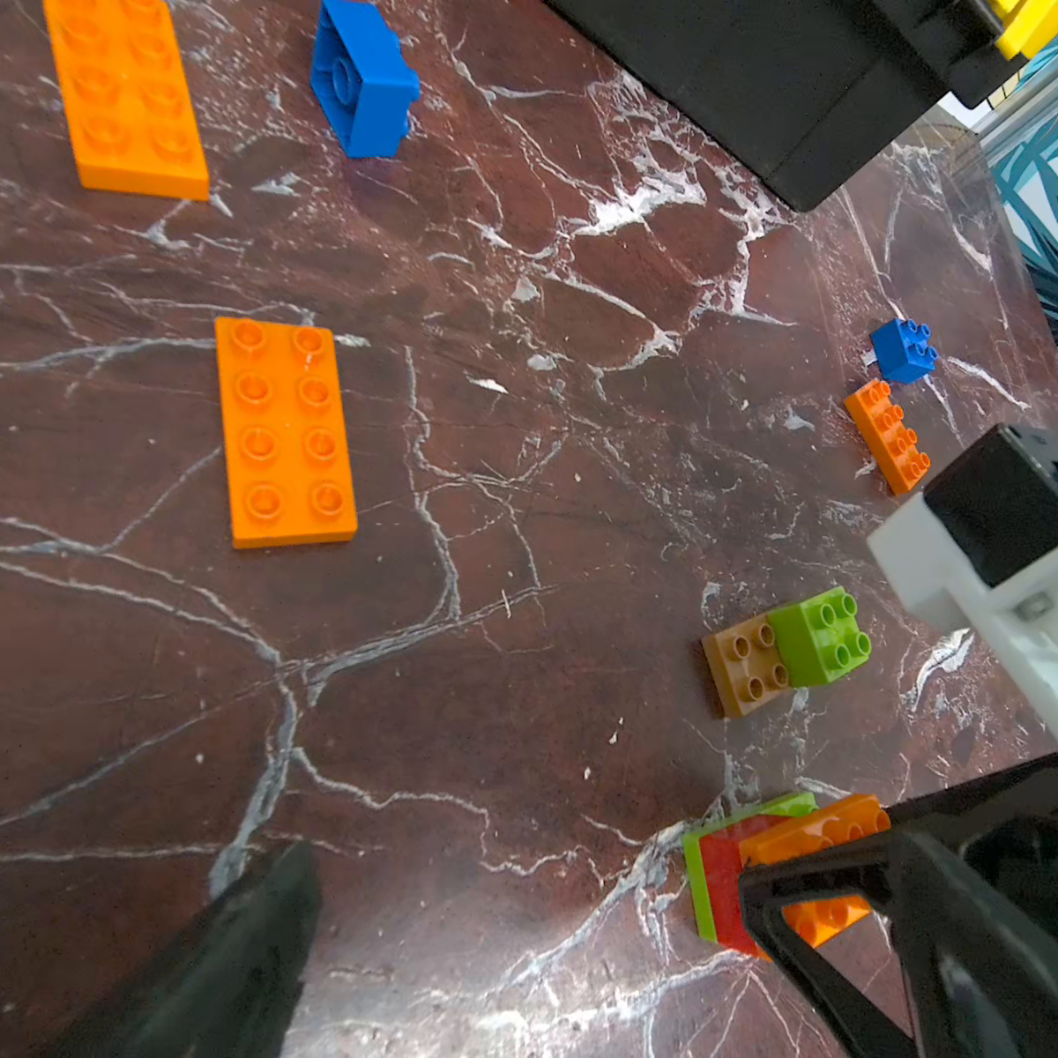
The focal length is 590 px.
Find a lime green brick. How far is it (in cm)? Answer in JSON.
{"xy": [824, 644], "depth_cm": 24.4}
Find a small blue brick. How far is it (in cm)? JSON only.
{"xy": [366, 85], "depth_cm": 20.0}
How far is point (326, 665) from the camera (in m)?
0.170
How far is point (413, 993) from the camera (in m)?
0.158
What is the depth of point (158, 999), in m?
0.063
